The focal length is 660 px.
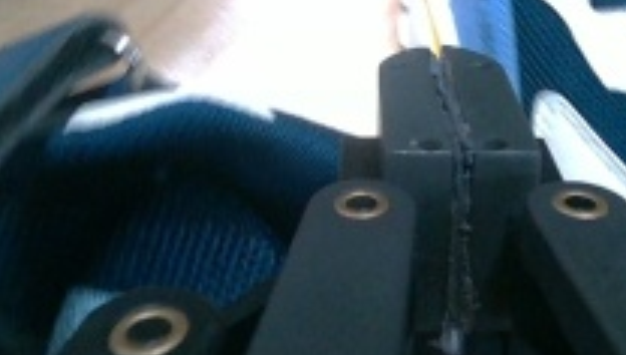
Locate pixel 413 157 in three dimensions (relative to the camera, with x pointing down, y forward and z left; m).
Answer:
(-0.002, 0.081, -0.013)

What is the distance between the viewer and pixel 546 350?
75mm

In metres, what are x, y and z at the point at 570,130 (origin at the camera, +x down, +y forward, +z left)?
(-0.011, 0.148, -0.061)

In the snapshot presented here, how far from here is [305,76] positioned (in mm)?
195

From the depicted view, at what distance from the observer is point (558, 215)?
0.07 m

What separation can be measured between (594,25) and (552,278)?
10.5cm

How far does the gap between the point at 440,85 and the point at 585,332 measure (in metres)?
0.05

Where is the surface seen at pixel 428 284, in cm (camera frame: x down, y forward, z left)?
(1.4, 8.7, -1.6)

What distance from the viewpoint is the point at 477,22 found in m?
0.16

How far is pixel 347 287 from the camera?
0.208ft

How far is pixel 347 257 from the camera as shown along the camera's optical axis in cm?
6.7

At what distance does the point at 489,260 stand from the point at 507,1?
0.09 m

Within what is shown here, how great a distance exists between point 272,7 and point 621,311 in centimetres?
16.1

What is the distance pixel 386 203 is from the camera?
0.07 m

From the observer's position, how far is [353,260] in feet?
0.22

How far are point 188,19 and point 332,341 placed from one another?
155 mm

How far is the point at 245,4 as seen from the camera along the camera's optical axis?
0.20m

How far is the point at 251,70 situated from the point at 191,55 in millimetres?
18
